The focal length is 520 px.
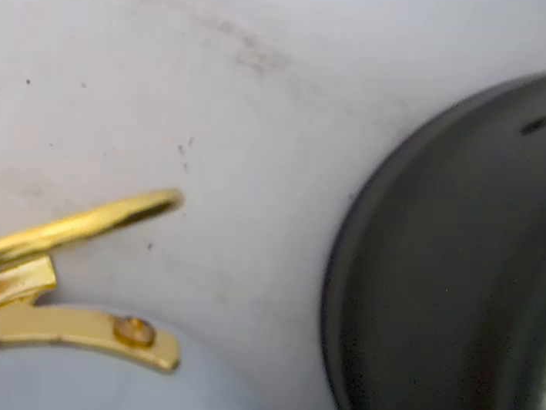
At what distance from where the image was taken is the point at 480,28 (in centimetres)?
12.1

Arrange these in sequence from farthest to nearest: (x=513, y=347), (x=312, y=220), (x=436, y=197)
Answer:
(x=312, y=220) → (x=436, y=197) → (x=513, y=347)

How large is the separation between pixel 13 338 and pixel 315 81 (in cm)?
7.6

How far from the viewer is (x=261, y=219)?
0.375 feet

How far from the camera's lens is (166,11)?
4.24 inches

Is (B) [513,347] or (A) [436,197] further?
(A) [436,197]

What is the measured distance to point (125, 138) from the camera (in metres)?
0.107

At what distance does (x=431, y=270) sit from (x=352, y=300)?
2.0 centimetres

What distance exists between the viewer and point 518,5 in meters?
0.122

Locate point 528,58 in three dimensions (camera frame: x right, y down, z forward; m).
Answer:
(0.044, -0.025, 0.123)

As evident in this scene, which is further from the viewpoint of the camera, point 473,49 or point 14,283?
point 473,49

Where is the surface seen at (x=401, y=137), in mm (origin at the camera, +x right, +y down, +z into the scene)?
(23, -12, 119)

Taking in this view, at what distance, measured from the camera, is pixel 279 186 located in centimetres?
11.5

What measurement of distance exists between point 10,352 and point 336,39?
0.084 metres

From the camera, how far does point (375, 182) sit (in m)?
0.114

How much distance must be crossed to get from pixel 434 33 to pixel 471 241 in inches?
2.01

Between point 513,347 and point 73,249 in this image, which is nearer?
point 513,347

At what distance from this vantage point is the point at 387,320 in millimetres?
93

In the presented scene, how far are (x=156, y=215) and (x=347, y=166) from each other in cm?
3.9

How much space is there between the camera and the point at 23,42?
101 mm

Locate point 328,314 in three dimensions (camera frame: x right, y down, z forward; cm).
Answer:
(0.9, 2.0, 11.2)

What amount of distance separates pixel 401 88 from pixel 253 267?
43 mm

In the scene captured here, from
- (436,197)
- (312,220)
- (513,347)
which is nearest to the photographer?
(513,347)
